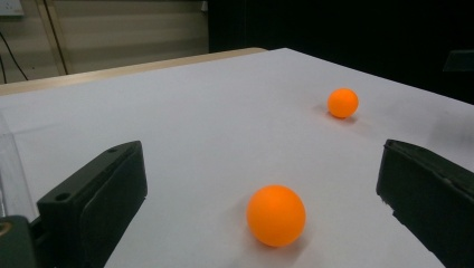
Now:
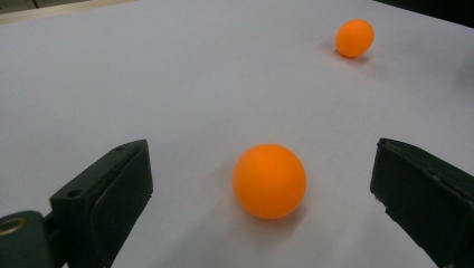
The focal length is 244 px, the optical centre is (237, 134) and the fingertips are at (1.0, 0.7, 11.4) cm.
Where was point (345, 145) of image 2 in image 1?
[340, 189]
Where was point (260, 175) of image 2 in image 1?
[269, 207]
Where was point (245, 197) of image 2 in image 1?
[257, 226]
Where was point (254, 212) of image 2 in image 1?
[263, 240]
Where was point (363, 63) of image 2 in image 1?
[352, 122]
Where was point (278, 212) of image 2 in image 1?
[284, 240]
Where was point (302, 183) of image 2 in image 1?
[303, 218]
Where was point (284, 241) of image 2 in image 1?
[289, 267]
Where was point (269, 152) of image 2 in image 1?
[276, 190]
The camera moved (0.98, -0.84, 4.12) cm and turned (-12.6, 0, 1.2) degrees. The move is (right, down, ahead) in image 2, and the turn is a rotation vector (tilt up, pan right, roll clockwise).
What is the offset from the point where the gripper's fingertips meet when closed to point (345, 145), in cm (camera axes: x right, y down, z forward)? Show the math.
Same point in image 1: (340, 189)
Lens distortion: small, but the point shifts too little to triangulate reliably
Estimated depth ≈ 18.6 cm
Right of the camera ≈ 8.4 cm
Down from the camera ≈ 0.9 cm
Offset = (right, down, depth) − fingertips = (8.4, 0.9, 18.6) − (1.0, 0.7, 11.4) = (7.4, 0.2, 7.2) cm
Would the fingertips close on that exact spot? no
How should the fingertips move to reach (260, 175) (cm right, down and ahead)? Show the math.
Same point in image 1: (269, 207)
Lens distortion: small
With the camera's turn undone = (269, 207) rotated by (12.6, 0, -1.2) degrees = (269, 151)
Shift in y = 151 − 175 = -24 px
Pixels from centre = 151 − 134 = 17 px
Depth = (focal length × move down − pixels from centre × move ahead) ÷ shift = (244 × (-0.84) − 17 × 4.12) ÷ (-24) = (-204.96 − 70.04) ÷ (-24) = -275 ÷ (-24) = 11.5 cm
Right of the camera = (x − centre x) × depth ÷ focal length = (260 − 237) × 11.5 ÷ 244 = 1.1 cm
Down from the camera = (y − centre y) × depth ÷ focal length = (175 − 134) × 11.5 ÷ 244 = 1.9 cm
Offset = (right, down, depth) − fingertips = (1.1, 1.9, 11.5) − (1.0, 0.7, 11.4) = (0.1, 1.2, 0.1) cm
Would the fingertips close on that exact spot? maybe
